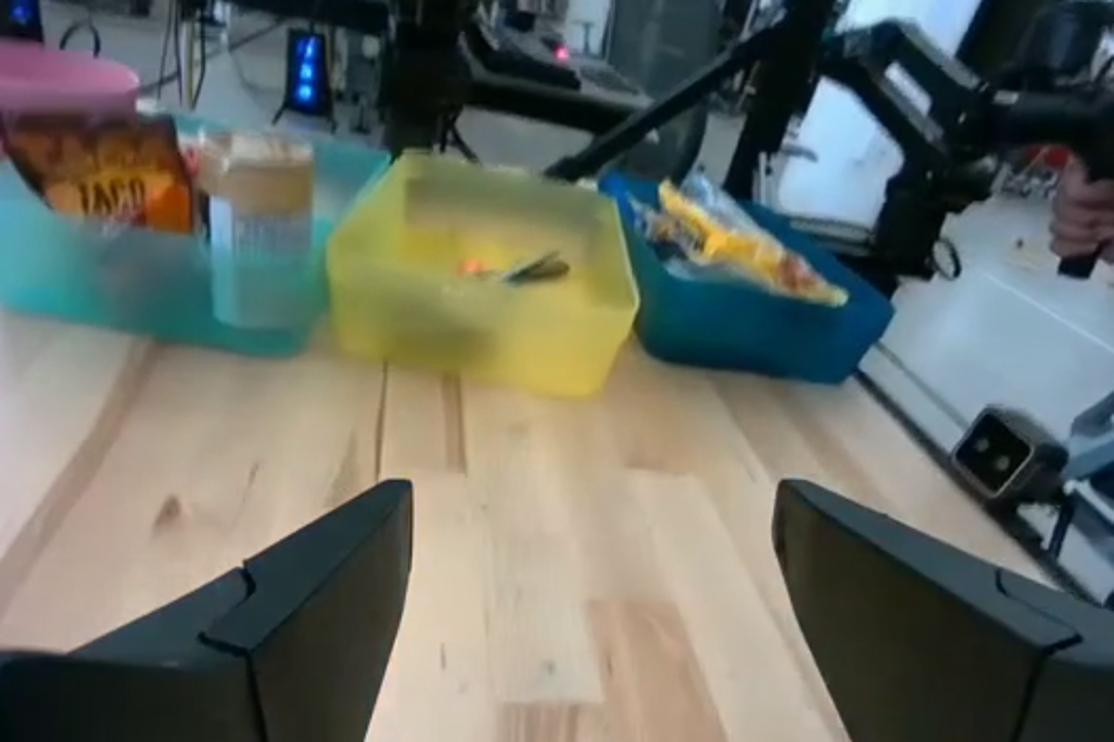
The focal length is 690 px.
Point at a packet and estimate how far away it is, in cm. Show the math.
Pixel: (98, 161)
Endpoints: (92, 218), (95, 114)
Span in pixels = √((95 − 92)² + (218 − 114)²) = 104 px
Actual span ≈ 5.4 cm
Distance from the camera = focal length × actual span ÷ span in pixels = 690 × 5.4 ÷ 104 = 35.8 cm
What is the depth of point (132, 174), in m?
0.369
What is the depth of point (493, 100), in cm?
112.0
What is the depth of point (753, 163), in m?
0.732
